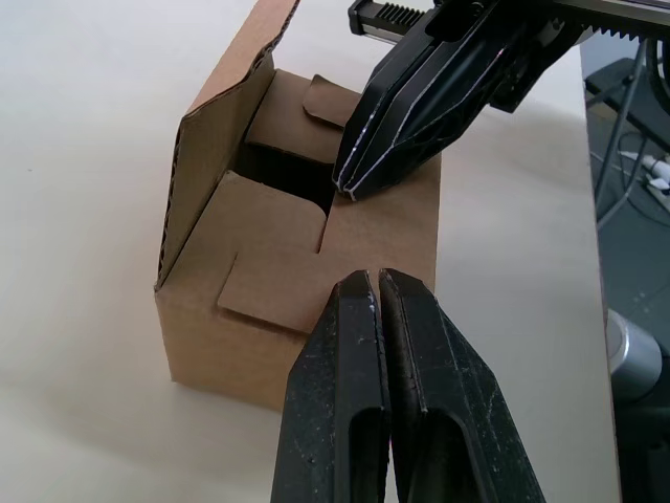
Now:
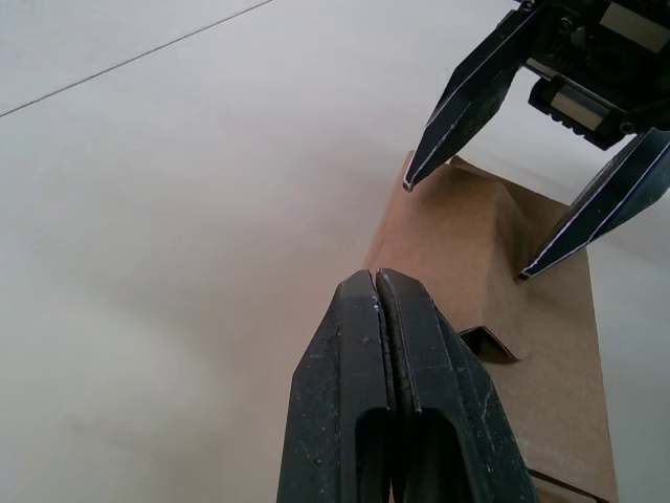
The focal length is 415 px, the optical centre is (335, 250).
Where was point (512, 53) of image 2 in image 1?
moved
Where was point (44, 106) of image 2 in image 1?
out of view
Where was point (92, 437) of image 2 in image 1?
out of view
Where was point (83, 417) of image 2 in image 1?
out of view
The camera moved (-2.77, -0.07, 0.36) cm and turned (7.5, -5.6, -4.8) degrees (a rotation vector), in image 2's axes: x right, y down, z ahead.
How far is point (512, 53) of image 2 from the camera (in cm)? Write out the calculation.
Match in image 1: it moved, so can't triangulate
Estimated depth: about 13.6 cm
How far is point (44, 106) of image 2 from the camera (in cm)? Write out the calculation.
Match in image 1: out of view, so can't triangulate
Estimated depth: about 23.3 cm
